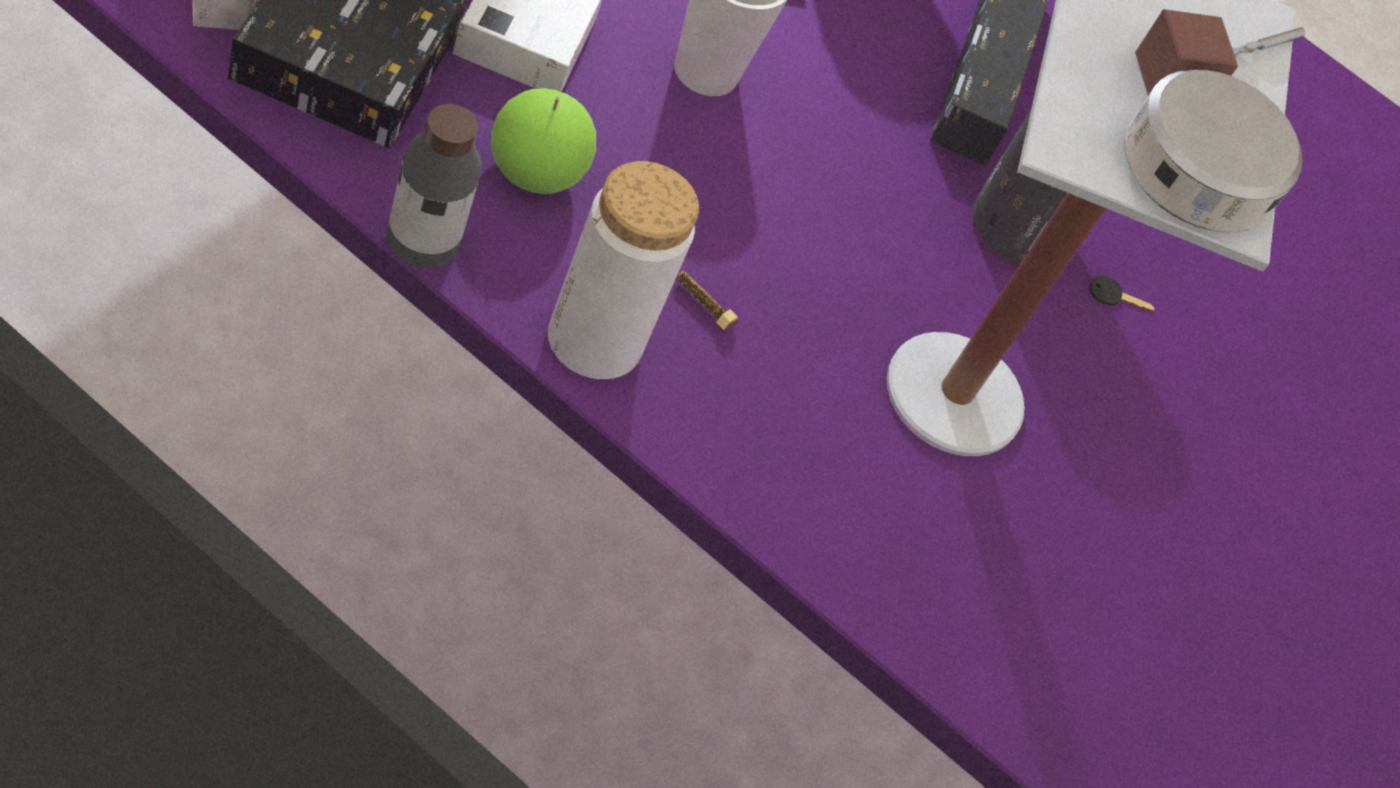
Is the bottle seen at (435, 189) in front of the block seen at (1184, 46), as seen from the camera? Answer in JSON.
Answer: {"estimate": false}
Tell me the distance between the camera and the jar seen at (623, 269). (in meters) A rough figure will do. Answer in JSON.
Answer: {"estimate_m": 1.1}
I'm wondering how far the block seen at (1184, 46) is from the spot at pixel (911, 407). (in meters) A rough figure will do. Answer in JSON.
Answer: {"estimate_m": 0.3}
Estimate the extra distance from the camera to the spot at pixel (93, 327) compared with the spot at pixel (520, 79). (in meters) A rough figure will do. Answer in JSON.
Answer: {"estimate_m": 0.6}
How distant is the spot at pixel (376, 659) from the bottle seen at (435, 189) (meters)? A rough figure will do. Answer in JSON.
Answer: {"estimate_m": 0.4}
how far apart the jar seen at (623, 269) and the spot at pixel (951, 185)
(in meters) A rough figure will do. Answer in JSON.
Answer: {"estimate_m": 0.4}
